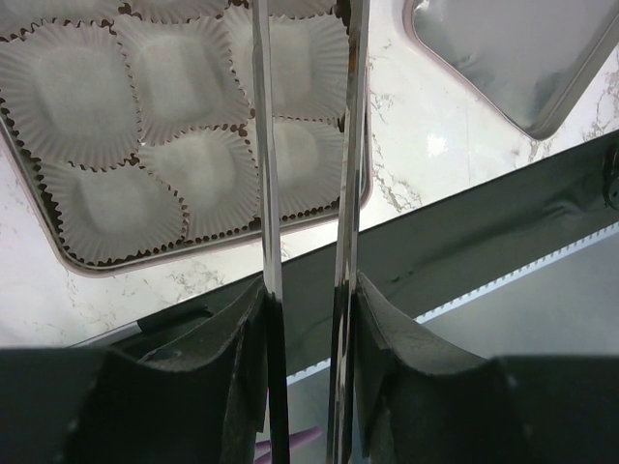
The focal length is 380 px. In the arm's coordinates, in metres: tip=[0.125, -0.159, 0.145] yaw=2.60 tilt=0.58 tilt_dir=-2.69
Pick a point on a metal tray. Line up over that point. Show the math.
Metal tray: at (532, 53)
Spot straight below the gripper: (257, 201)
Gap right in the image ≈ 0.234 m
Gap up in the image ≈ 0.090 m
Image right, in the arm's axes = (cos(yaw), sin(yaw)) = (cos(2.60), sin(2.60)) = (-0.857, 0.516)
Image up, in the arm's axes = (-sin(yaw), cos(yaw)) = (-0.516, -0.857)
Move = gap right * image right + gap up * image up = 0.234 * (-0.857, 0.516) + 0.090 * (-0.516, -0.857) = (-0.247, 0.044) m
Target = tip + move = (0.125, -0.159) + (-0.247, 0.044) = (-0.122, -0.115) m
Length of the move = sqrt((-0.247)^2 + 0.044^2) = 0.251 m
Lined up already (within 0.02 m)? 0.251 >= 0.02, so no
